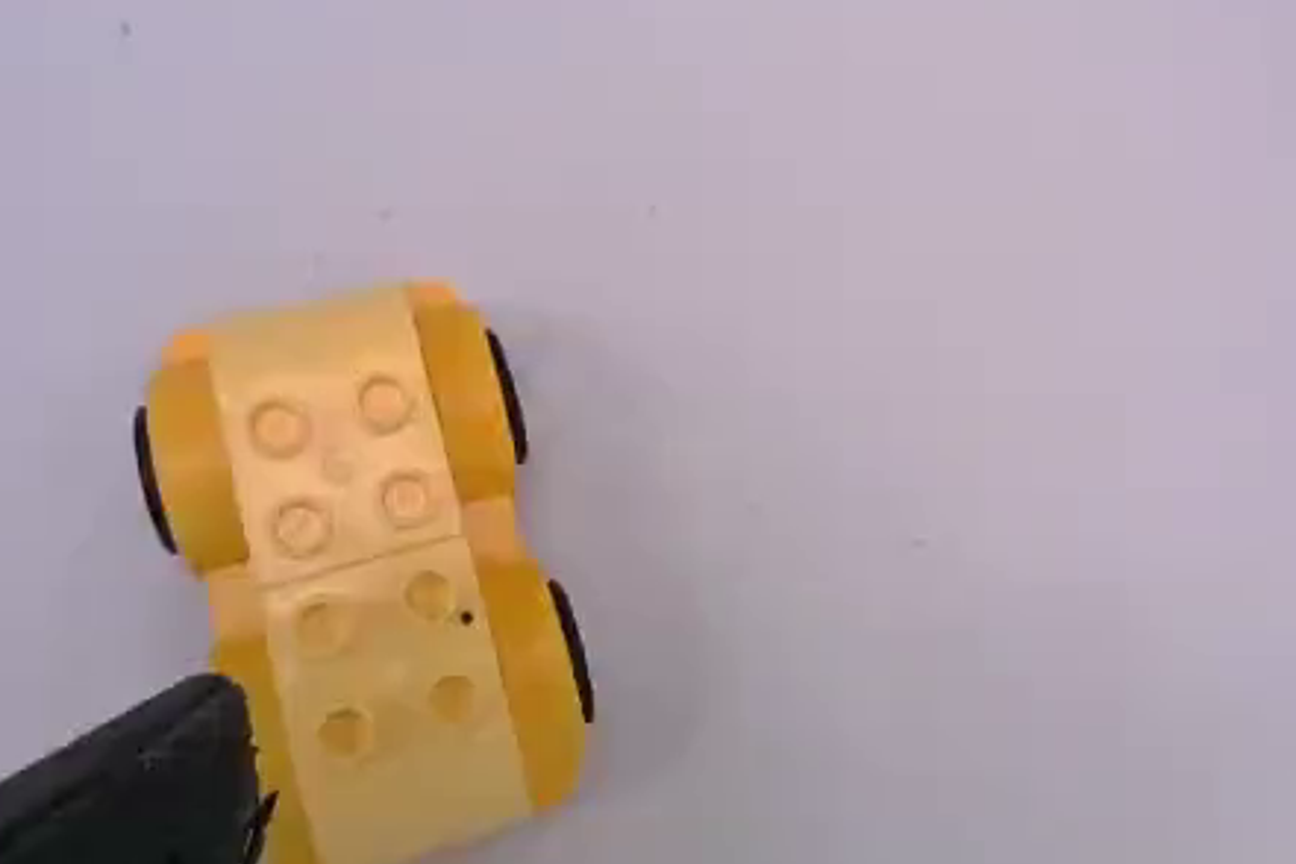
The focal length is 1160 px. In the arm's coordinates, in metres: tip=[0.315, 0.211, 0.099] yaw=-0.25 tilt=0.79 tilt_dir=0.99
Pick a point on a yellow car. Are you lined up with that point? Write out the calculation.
Yellow car: at (351, 624)
Going straight down, the gripper lands at: (597, 692)
Offset right in the picture ≈ -0.041 m
Offset up in the picture ≈ 0.011 m
Picture right, in the arm's axes = (cos(yaw), sin(yaw)) = (cos(-0.25), sin(-0.25)) = (0.969, -0.247)
Picture up, in the arm's axes = (-sin(yaw), cos(yaw)) = (0.247, 0.969)
Move = offset right × picture right + offset up × picture up = -0.041 × (0.969, -0.247) + 0.011 × (0.247, 0.969) = (-0.037, 0.021) m
Target = tip + move = (0.315, 0.211) + (-0.037, 0.021) = (0.278, 0.232) m
Distance to move = √((-0.037)² + 0.021²) = 0.043 m
Lined up (within 0.02 m)? 0.043 ≥ 0.02, so no
